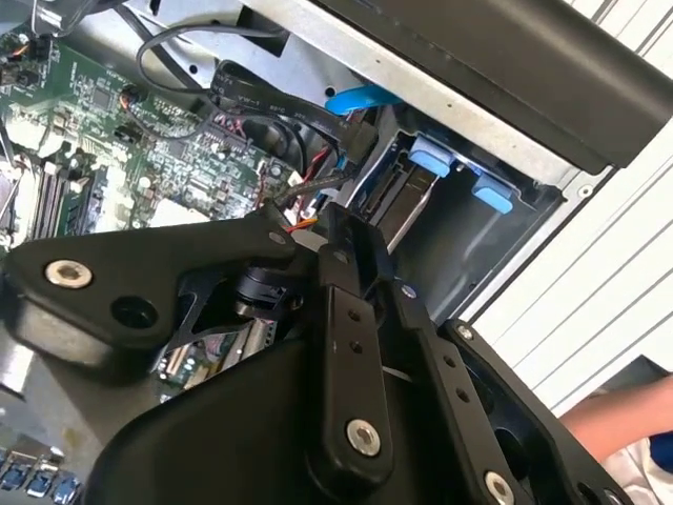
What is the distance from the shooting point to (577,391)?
0.44 meters

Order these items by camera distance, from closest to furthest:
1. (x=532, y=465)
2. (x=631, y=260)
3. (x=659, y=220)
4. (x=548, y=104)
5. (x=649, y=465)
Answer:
(x=532, y=465)
(x=548, y=104)
(x=659, y=220)
(x=631, y=260)
(x=649, y=465)

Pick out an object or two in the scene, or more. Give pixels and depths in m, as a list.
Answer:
- disk (406, 208): 0.182 m

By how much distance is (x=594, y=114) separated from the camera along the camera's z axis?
138mm

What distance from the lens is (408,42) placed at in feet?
0.43

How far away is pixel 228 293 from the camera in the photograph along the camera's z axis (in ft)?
0.34

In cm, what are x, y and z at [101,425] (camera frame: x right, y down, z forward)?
(-3.5, 2.6, 6.1)

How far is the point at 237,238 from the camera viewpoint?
10.1 centimetres

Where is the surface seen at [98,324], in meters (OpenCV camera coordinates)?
(-0.035, 0.011, 0.062)

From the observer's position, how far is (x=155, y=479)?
0.05 m

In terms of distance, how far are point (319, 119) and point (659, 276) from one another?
1.211 feet

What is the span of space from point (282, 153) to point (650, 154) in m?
0.27

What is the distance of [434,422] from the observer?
8.0 centimetres

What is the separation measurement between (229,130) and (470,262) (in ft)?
0.63

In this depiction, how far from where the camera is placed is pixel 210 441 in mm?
62

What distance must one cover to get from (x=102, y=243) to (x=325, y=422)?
0.05 metres

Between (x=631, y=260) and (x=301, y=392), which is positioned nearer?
(x=301, y=392)

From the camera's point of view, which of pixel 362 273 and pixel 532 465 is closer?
pixel 532 465
